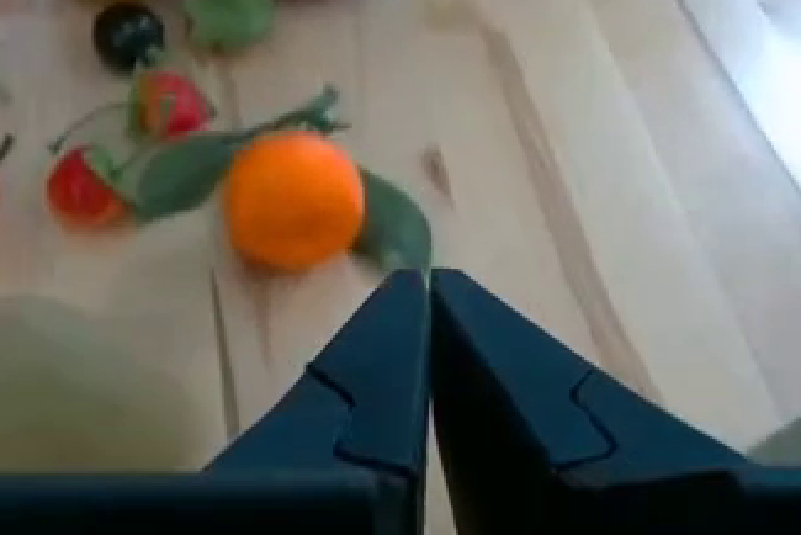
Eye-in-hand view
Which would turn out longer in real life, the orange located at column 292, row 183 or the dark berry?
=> The orange
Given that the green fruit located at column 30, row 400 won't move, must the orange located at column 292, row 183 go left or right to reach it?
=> Left
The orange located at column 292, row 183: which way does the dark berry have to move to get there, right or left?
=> Right
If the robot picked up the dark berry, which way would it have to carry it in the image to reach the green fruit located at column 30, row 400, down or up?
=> Down
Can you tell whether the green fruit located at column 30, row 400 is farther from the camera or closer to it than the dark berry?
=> Closer
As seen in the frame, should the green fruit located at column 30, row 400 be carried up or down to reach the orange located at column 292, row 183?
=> Up
